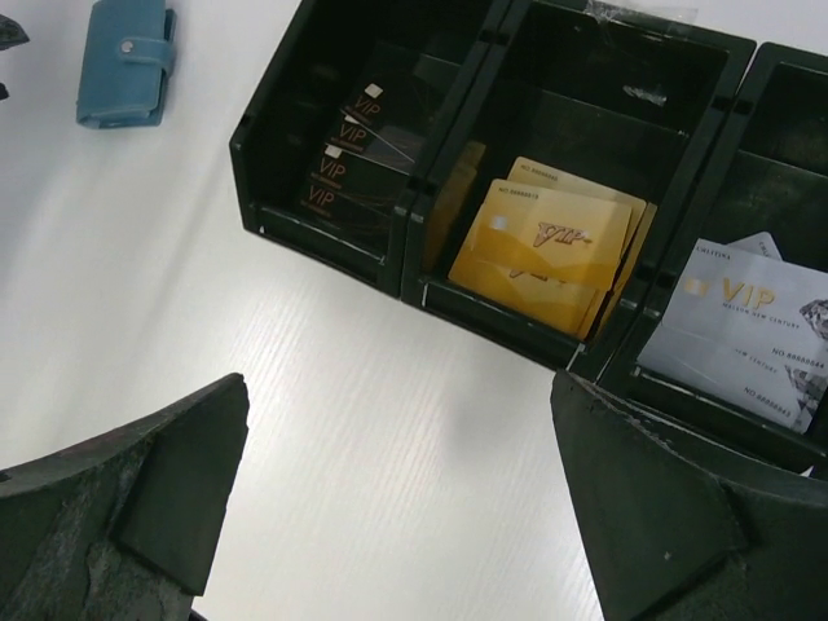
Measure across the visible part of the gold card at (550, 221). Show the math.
Real size ≈ 5.6 cm
Endpoints: (538, 274), (558, 190)
Apparent size = √((558 − 538)² + (274 − 190)²) = 86 px
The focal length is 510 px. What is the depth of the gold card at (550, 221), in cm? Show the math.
Depth = focal length × real size ÷ apparent size = 510 × 5.6 ÷ 86 = 33.2 cm
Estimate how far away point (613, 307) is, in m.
0.240
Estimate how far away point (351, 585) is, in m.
0.314
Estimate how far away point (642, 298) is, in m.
0.236
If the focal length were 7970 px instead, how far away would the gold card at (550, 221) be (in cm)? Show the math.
Depth = focal length × real size ÷ apparent size = 7970 × 5.6 ÷ 86 = 519.0 cm
